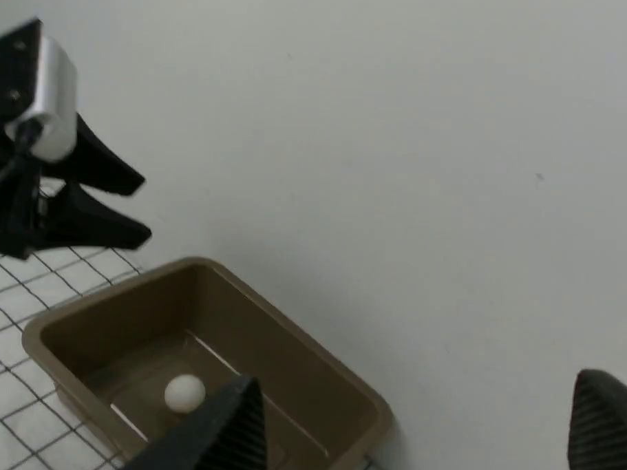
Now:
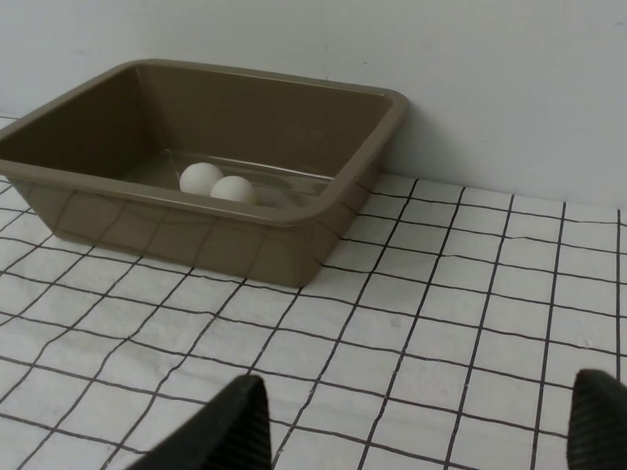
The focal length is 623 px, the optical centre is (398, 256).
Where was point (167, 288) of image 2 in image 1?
out of view
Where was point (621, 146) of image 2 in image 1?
hidden
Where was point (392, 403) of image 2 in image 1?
out of view
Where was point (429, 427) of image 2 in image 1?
out of view
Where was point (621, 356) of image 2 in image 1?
out of view
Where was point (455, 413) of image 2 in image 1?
out of view
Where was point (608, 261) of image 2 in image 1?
out of view
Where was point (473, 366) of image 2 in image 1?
out of view
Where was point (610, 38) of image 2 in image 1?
hidden
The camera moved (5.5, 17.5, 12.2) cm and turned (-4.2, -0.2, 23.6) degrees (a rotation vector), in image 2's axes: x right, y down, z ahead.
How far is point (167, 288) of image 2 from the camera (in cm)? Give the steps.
Same point in image 1: out of view, so can't triangulate
Depth ~ 50.8 cm
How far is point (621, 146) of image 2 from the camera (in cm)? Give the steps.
Same point in image 1: hidden, so can't triangulate
Depth ~ 57.9 cm
